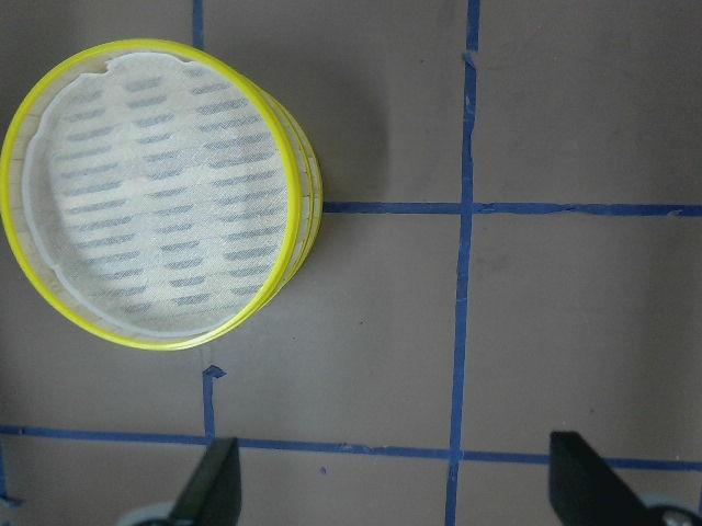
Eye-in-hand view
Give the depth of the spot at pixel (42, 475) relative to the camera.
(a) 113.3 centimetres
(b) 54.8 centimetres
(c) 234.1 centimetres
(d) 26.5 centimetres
(b)
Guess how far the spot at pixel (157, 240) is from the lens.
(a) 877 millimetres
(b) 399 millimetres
(b)
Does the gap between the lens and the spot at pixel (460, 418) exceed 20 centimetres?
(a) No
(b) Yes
(b)
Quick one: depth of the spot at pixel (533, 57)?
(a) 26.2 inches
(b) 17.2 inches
(b)
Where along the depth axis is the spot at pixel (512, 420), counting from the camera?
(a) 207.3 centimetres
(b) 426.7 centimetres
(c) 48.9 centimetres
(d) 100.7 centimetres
(c)
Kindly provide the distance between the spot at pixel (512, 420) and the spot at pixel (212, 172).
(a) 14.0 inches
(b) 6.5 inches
(a)
